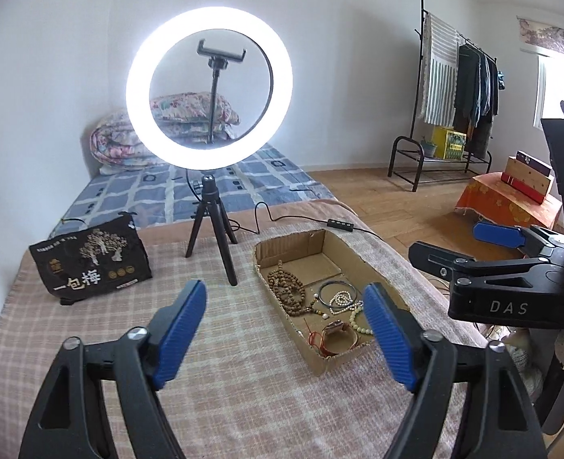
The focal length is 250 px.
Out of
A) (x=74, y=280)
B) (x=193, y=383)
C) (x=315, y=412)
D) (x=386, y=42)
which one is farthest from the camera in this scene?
(x=386, y=42)

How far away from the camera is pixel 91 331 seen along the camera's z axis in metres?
0.316

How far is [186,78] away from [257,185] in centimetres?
99.2

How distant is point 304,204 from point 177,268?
0.422 meters

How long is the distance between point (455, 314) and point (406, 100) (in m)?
2.420

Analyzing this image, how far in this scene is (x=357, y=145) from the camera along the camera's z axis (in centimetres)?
200.4

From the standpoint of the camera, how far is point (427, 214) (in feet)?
4.715

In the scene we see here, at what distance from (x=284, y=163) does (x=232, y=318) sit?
883 mm

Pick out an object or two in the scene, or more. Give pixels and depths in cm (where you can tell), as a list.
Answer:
- checked blanket (241,400): 27.2 cm
- cream bracelet (356,321)
- dark bangle (332,288)
- watch (336,329): 35.0 cm

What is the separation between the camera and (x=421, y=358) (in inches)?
2.65

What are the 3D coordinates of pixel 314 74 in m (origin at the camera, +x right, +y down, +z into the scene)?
(0.238, -1.128, 1.554)

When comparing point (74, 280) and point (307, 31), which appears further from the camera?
point (307, 31)

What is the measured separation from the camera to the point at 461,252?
3.603ft

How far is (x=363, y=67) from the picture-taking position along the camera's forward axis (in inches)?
63.45

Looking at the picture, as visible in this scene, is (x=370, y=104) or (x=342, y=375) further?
(x=370, y=104)

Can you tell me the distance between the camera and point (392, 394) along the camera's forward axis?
27.0cm

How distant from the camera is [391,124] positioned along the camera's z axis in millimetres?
1976

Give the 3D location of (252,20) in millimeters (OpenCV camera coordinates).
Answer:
(-43, -297, 260)
